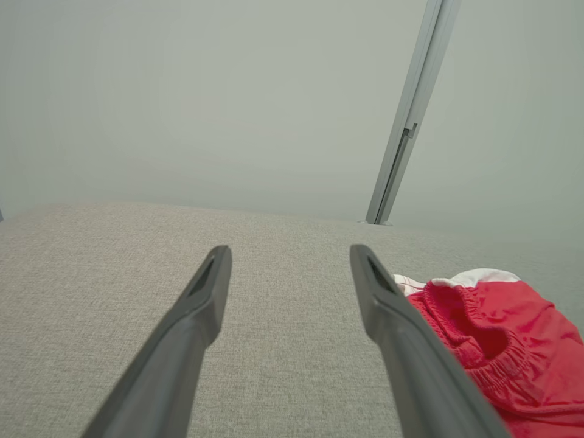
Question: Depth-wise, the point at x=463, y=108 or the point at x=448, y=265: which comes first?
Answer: point at x=448, y=265

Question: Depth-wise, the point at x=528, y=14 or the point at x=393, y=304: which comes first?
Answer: point at x=393, y=304

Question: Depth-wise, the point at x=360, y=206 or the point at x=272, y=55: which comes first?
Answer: point at x=272, y=55

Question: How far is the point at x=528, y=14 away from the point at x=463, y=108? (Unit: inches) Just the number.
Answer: 8.3

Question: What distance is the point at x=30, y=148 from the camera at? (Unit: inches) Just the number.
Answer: 27.2

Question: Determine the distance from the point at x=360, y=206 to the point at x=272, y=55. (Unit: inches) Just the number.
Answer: 16.2

